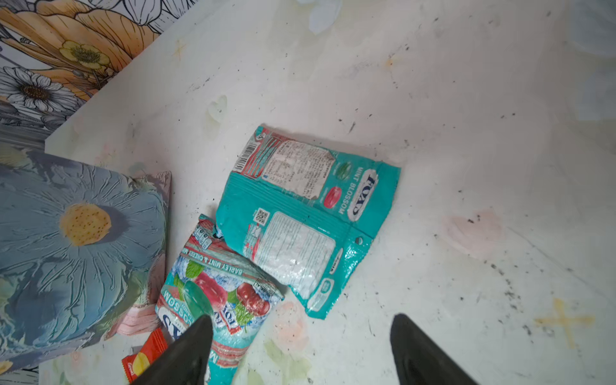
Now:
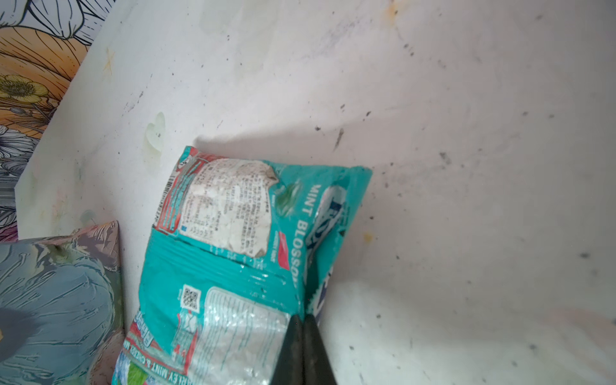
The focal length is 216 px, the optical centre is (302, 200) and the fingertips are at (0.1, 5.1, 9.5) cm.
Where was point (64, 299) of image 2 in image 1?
[143, 214]
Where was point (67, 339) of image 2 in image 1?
[141, 242]
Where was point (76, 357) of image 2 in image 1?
[144, 257]
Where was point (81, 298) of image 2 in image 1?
[150, 217]
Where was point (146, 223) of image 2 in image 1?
[200, 174]
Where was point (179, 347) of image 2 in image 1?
[248, 244]
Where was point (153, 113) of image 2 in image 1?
[217, 94]
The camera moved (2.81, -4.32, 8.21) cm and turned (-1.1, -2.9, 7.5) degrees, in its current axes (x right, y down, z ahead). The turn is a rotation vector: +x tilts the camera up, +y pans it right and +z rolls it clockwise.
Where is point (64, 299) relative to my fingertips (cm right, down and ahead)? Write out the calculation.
In image 1: (143, 214)
Lens distortion: small
Without the rotation = (143, 214) rotated by (1.1, 2.9, -7.5) degrees = (162, 229)
Disparity in x = 162 - 64 = 98 px
Pixels from centre = 162 - 302 = -140 px
Depth = (focal length · move right - pixels from centre · move ahead) / disparity = (216 · 2.81 - (-140) · 8.21) / 98 = (606.96 - (-1149.4)) / 98 = 1756.36 / 98 = 17.9 cm
Right of the camera ≈ -19.8 cm
Down from the camera ≈ 7.6 cm
Offset = (right, down, depth) - fingertips = (-19.8, 7.6, 17.9) - (0.1, 5.1, 9.5) = (-19.9, 2.5, 8.4) cm
If I closed now, would that point be between the fingertips? no
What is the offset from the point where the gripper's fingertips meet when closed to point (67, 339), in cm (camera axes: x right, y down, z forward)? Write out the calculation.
In image 1: (141, 242)
Lens distortion: small
Without the rotation = (141, 242) rotated by (1.1, 2.9, -7.5) degrees = (164, 255)
Disparity in x = 164 - 67 = 97 px
Pixels from centre = 164 - 302 = -138 px
Depth = (focal length · move right - pixels from centre · move ahead) / disparity = (216 · 2.81 - (-138) · 8.21) / 97 = (606.96 - (-1132.98)) / 97 = 1739.94 / 97 = 17.9 cm
Right of the camera ≈ -19.6 cm
Down from the camera ≈ 10.7 cm
Offset = (right, down, depth) - fingertips = (-19.6, 10.7, 17.9) - (0.1, 5.1, 9.5) = (-19.7, 5.6, 8.4) cm
If I closed now, would that point be between the fingertips? no
